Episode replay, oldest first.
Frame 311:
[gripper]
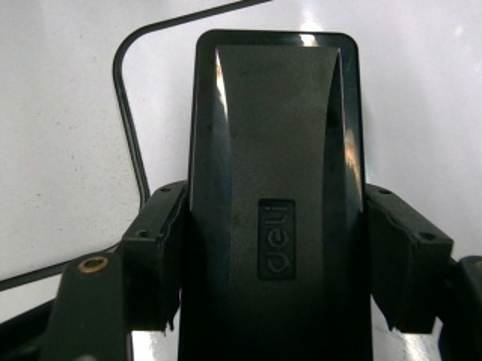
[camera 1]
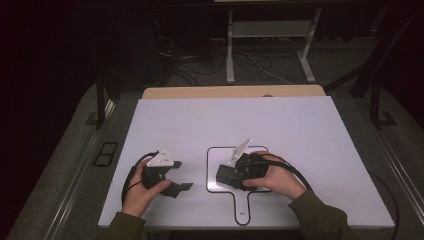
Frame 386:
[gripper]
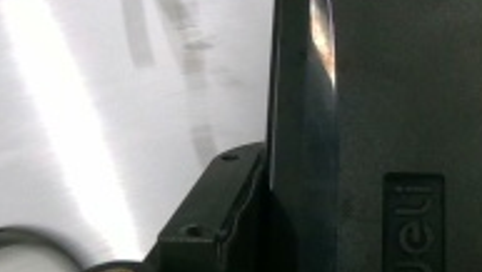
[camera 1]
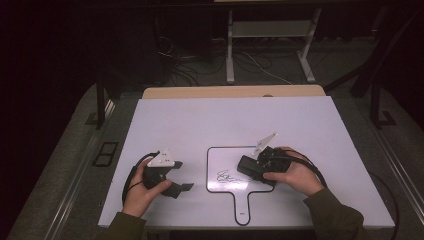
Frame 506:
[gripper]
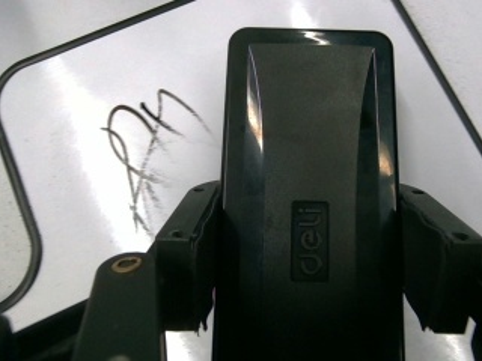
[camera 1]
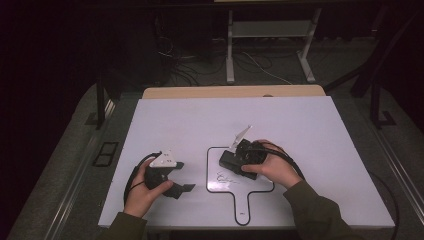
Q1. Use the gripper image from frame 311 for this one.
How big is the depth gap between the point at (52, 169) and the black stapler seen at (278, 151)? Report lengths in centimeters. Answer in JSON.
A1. {"estimate_cm": 4.6}

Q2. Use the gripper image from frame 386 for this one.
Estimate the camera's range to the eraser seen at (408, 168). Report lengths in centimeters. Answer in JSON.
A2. {"estimate_cm": 7.3}

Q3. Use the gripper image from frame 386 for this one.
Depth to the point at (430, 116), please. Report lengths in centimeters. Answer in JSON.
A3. {"estimate_cm": 7.4}

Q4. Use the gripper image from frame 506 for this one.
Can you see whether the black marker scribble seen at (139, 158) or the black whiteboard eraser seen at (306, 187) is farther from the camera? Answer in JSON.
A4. {"estimate": "black marker scribble"}

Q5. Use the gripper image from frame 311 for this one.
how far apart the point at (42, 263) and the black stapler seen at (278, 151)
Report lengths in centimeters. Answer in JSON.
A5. {"estimate_cm": 9.6}

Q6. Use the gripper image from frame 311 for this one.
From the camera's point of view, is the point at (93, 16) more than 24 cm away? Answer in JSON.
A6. {"estimate": false}

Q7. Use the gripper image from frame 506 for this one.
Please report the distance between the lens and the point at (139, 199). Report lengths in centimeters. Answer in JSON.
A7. {"estimate_cm": 12.0}

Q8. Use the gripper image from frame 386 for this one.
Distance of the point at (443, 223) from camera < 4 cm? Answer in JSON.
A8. {"estimate": false}

